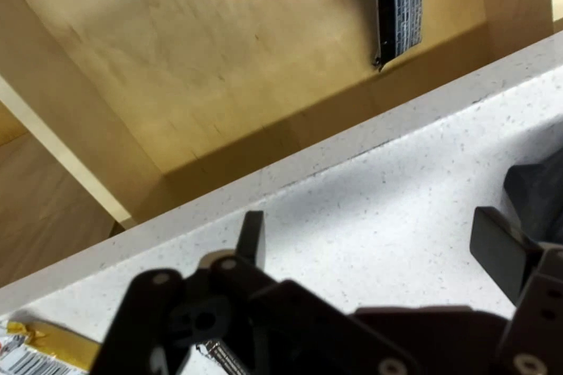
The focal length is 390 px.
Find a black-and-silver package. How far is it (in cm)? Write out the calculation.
Location: (401, 27)
Opposite edges: (377, 31), (420, 33)
Size in the image = √((420 − 377)² + (33 − 31)²) = 43 px
Actual size ≈ 3.7 cm
Distance = focal length × actual size ÷ size in the image = 390 × 3.7 ÷ 43 = 33.6 cm
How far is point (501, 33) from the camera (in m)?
0.333
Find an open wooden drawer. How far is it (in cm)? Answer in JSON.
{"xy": [208, 84], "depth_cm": 35.0}
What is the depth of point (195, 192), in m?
0.407
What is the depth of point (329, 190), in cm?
24.0
